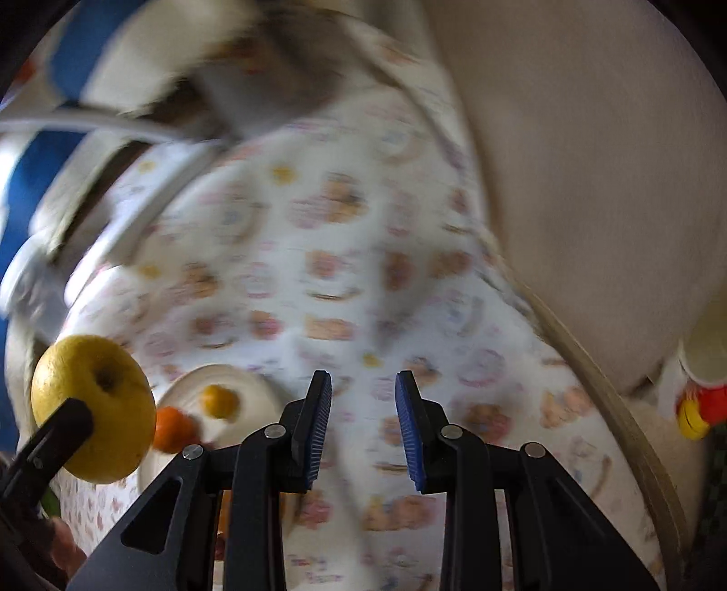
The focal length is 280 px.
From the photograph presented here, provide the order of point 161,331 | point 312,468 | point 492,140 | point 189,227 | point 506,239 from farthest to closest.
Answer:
point 161,331
point 506,239
point 189,227
point 492,140
point 312,468

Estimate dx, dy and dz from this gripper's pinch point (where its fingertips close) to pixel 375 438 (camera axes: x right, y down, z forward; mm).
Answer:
(7, 55, 49)

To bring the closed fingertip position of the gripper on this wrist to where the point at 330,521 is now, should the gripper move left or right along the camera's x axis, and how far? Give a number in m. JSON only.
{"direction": "left", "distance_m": 0.022}

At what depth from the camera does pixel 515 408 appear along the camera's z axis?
15.5 cm

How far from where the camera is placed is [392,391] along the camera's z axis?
207 mm

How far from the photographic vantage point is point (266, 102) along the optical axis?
0.146 meters

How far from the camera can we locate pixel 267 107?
14.9 centimetres

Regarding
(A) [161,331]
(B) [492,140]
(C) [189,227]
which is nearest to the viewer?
(B) [492,140]

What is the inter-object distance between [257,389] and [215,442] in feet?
0.242

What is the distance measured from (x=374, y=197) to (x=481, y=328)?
0.131 meters

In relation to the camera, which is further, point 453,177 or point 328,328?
point 328,328

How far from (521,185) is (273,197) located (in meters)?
0.168

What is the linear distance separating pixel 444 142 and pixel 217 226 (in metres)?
0.180

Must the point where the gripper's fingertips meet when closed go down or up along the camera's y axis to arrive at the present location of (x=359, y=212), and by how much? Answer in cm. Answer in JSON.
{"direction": "up", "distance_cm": 10.4}

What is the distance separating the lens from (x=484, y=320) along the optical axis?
21.2 cm

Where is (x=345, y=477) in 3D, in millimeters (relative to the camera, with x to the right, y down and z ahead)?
(-12, 115, 164)

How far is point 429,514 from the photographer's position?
0.440ft

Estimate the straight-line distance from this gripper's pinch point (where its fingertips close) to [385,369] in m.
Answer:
0.101

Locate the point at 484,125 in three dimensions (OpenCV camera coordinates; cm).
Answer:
(7.8, -11.7, 14.0)

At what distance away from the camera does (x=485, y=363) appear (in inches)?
7.33

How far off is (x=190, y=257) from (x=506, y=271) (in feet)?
0.843

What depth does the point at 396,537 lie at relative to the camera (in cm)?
13.0

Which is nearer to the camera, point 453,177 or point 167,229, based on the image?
point 167,229

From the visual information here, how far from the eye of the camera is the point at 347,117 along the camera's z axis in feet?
0.516

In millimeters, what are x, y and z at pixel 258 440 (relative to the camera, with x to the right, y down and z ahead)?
(-32, 41, 74)

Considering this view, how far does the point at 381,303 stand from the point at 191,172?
183mm
